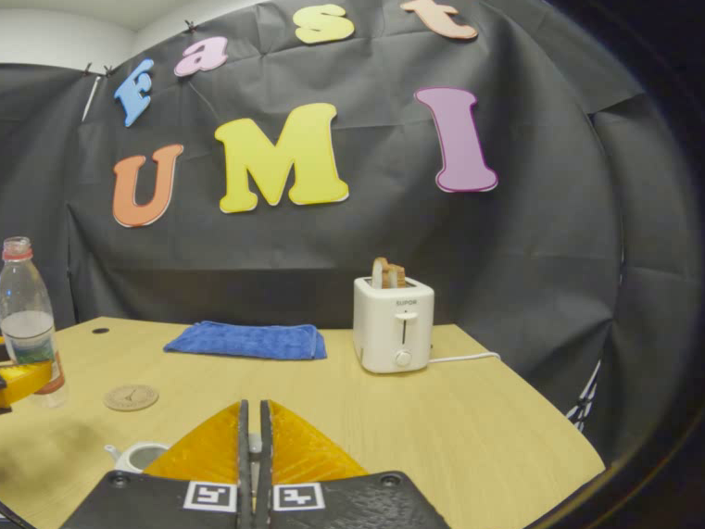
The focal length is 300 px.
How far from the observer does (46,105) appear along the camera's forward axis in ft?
1.971

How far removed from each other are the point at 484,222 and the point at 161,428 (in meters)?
0.754

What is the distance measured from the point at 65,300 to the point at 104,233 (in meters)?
0.393

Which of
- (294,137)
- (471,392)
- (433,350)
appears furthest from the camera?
(294,137)

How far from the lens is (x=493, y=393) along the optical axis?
395 mm

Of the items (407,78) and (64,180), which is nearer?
(407,78)

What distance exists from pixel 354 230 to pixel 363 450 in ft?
1.745

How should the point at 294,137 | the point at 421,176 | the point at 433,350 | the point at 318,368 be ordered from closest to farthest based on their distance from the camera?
the point at 318,368 < the point at 433,350 < the point at 421,176 < the point at 294,137

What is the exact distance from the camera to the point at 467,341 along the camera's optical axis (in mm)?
625

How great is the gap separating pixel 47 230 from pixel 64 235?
85 mm

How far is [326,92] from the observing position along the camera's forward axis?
69.0cm

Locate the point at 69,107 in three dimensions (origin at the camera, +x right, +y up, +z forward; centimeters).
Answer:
(-124.4, 93.2, 71.5)

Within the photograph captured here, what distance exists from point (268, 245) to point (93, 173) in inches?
34.69

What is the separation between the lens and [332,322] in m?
0.744

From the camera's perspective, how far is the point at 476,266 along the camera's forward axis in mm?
674

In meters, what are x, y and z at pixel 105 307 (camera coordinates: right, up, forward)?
(-0.903, -0.182, 0.805)

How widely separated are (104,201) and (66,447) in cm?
101.7

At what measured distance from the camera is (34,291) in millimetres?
141

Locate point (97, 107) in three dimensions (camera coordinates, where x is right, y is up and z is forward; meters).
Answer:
(-1.097, 0.902, 0.808)

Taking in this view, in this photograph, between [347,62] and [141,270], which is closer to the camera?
[347,62]

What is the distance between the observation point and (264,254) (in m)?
0.735

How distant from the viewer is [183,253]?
0.757 m
